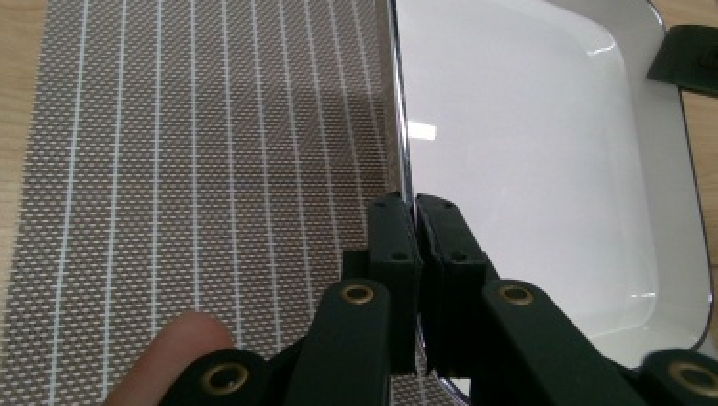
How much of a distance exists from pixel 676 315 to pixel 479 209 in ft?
0.335

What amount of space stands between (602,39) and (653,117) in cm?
4.5

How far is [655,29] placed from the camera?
182mm

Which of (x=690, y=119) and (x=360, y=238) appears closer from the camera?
(x=360, y=238)

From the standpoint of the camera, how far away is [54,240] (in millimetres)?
133

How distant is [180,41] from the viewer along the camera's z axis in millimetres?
172

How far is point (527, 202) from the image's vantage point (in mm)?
168

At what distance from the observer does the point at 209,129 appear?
6.43 inches

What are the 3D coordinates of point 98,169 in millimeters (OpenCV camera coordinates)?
(-90, -12, 145)

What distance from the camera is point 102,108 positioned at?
0.153 metres

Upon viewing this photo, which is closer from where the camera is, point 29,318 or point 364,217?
point 29,318

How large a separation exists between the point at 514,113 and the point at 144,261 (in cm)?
15.3

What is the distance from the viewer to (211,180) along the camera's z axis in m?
0.156

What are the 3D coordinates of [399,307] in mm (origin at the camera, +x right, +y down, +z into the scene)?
(8, 20, 77)

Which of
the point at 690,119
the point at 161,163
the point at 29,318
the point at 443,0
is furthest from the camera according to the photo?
the point at 690,119

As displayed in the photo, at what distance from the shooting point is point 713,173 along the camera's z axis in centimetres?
27.0

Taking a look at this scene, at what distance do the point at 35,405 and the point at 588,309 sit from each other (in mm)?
193
